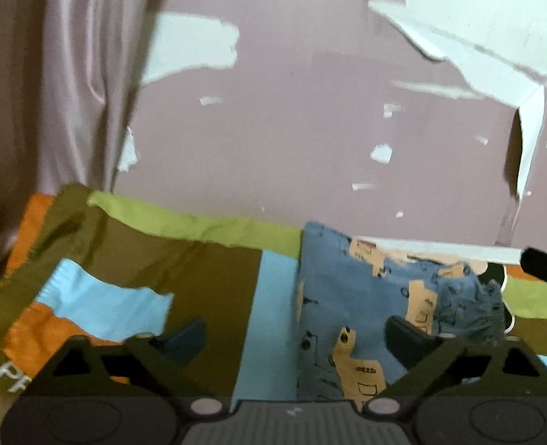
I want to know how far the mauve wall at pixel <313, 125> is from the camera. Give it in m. 0.353
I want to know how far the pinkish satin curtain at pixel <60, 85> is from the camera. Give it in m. 0.248
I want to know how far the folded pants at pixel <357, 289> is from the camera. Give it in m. 0.256
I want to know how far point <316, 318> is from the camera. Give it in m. 0.225
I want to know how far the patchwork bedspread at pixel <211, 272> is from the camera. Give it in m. 0.289
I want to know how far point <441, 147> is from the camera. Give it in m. 0.361
